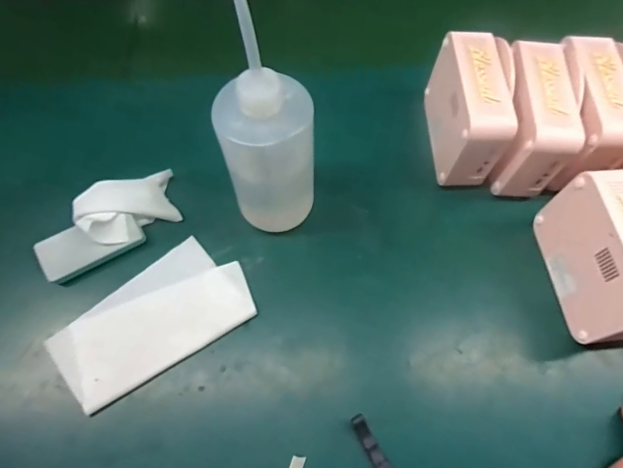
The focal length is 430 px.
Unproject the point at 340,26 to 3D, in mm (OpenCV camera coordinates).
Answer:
(50, -366, 767)

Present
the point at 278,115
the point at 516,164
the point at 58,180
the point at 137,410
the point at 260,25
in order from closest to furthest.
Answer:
the point at 278,115, the point at 137,410, the point at 516,164, the point at 58,180, the point at 260,25

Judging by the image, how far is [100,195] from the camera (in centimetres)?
41.6

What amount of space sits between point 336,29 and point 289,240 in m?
0.505

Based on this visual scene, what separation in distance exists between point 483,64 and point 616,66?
0.120 metres

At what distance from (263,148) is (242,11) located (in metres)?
0.101

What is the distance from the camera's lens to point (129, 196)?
0.417 metres

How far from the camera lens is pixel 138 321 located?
388 millimetres

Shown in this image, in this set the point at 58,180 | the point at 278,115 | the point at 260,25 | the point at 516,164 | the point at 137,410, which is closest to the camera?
the point at 278,115

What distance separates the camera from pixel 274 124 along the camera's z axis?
0.321m

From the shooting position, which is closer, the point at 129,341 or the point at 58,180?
the point at 129,341

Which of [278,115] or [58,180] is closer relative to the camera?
[278,115]

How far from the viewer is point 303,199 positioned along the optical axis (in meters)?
0.401

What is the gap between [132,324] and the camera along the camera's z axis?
1.268 ft

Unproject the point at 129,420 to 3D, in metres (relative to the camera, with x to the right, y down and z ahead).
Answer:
(-0.151, 0.153, 0.356)

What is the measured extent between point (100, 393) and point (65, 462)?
5.4cm

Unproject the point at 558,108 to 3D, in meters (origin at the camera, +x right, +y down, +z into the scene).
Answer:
(0.214, -0.109, 0.376)

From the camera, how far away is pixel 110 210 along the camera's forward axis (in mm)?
407

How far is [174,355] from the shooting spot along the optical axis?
0.376 metres

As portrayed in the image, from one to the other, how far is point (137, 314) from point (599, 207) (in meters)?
0.398

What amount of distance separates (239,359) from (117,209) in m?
0.183

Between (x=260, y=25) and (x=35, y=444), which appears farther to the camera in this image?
(x=260, y=25)

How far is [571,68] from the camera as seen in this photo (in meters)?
0.393
